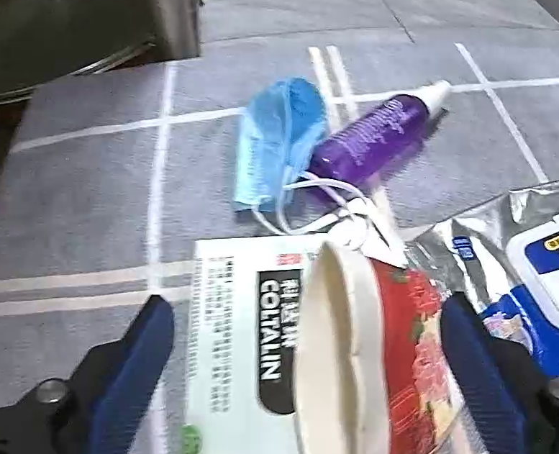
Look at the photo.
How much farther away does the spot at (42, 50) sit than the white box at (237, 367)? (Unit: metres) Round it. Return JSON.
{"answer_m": 0.19}

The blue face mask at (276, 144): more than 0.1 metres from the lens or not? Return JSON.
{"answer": true}

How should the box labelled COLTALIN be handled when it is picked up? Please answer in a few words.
Grip gently; avoid crushing it.

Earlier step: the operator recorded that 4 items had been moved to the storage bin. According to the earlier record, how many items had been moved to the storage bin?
The record states that 4 items had been moved to the storage bin.

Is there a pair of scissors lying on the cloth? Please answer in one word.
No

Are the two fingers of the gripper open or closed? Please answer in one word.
Open

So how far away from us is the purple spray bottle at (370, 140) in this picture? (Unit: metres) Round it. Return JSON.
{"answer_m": 0.24}

